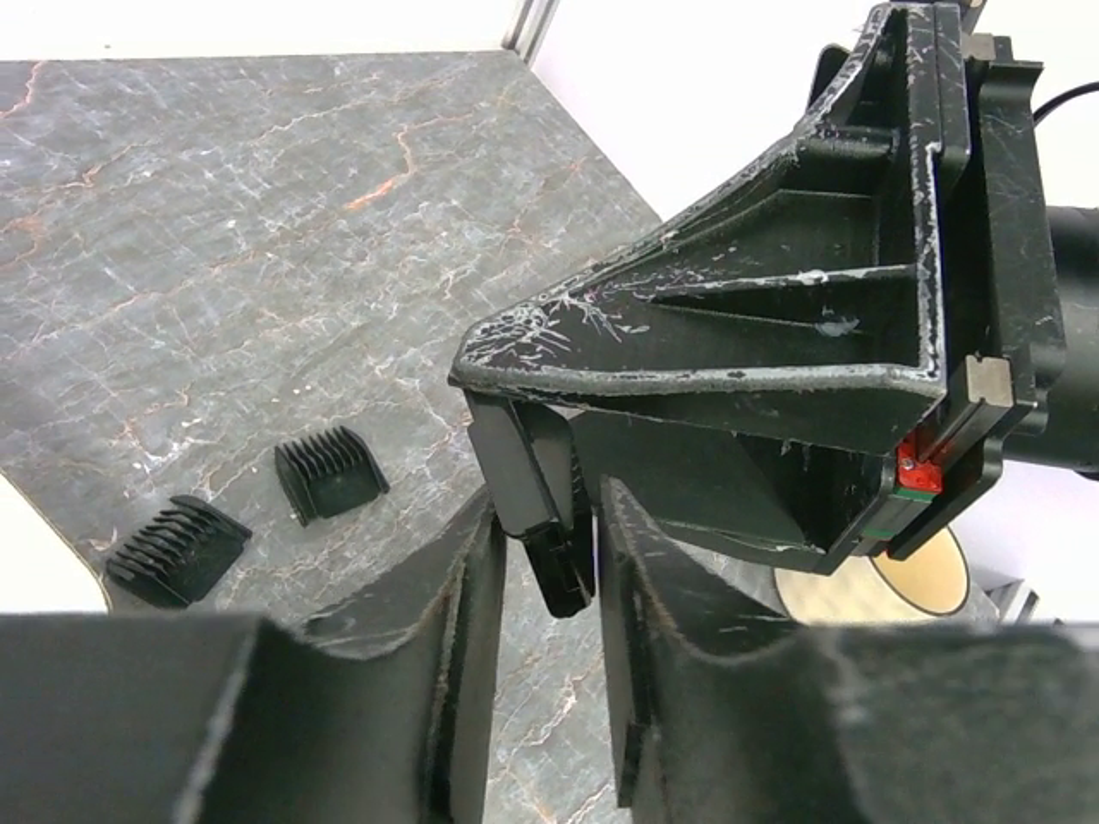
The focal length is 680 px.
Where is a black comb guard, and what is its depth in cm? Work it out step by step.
Pixel: (169, 565)
Edges: (147, 526), (214, 582)
Span in pixels = √((214 - 147)² + (582 - 526)²) = 87 px
True span ≈ 4.2 cm
Distance = focal length · true span / span in pixels = 680 · 4.2 / 87 = 32.8 cm
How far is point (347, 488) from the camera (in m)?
0.36
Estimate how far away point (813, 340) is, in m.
0.12
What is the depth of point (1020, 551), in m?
0.57
